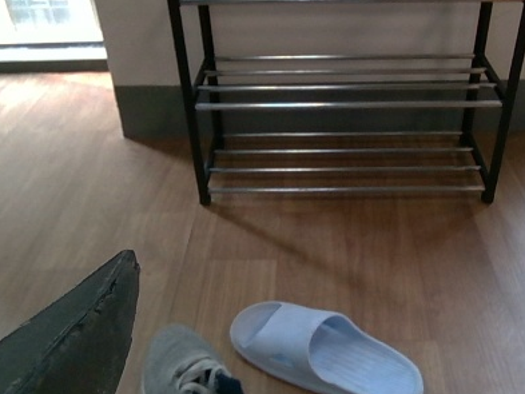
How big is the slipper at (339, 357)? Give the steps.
True size: about 24.2 cm
Edges: (236, 316), (422, 391)
Size in pixels = sqrt((422 - 236)^2 + (391 - 316)^2) = 201 px
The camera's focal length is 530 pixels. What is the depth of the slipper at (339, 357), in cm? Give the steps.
Distance from the camera = focal length * true size / size in pixels = 530 * 24.2 / 201 = 63.8 cm
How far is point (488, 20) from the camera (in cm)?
98.4
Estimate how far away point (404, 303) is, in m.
0.735
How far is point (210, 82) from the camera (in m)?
1.056
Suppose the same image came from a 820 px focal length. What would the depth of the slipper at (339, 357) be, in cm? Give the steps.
Distance from the camera = focal length * true size / size in pixels = 820 * 24.2 / 201 = 98.7 cm
